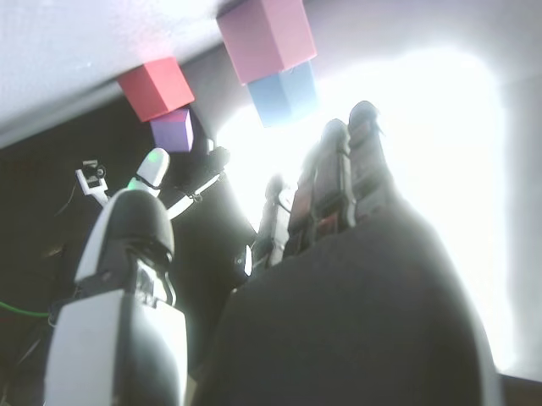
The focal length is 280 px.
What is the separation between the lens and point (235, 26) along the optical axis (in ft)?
0.884

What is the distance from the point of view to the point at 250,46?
0.896 feet

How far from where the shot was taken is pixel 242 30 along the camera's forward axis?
10.55 inches

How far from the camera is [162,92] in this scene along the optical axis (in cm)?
38.2
